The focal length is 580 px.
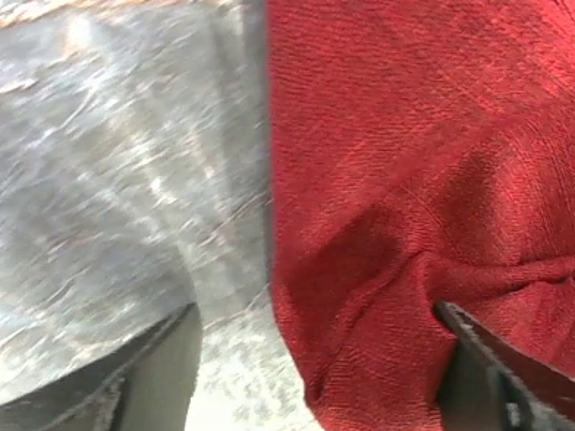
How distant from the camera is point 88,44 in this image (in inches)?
4.70

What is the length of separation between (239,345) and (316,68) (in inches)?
3.11

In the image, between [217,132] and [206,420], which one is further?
[206,420]

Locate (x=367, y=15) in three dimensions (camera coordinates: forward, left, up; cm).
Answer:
(13.0, -1.8, 4.4)

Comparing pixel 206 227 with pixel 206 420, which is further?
pixel 206 420

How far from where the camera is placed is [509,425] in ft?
0.277

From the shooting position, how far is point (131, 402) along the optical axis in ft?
0.316

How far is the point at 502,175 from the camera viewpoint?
0.494 feet

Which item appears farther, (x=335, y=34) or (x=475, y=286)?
(x=475, y=286)

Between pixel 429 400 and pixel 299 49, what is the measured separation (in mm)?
86

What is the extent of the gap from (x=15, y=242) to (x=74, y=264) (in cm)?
1.4

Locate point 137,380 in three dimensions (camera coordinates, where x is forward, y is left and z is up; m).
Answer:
(0.100, 0.026, -0.029)

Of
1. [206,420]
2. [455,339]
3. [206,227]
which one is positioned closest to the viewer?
[455,339]

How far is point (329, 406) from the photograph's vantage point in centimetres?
13.6

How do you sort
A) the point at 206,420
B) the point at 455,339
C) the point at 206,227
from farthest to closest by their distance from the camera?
the point at 206,420 → the point at 206,227 → the point at 455,339

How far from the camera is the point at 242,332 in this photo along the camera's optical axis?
160 millimetres

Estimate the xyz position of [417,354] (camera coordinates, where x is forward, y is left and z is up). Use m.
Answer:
(0.131, -0.030, -0.032)

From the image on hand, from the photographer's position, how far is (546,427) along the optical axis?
0.071m

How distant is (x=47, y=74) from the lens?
0.119m

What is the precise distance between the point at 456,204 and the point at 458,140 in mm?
17

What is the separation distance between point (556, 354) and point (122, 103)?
138 mm

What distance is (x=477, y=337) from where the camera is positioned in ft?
0.368
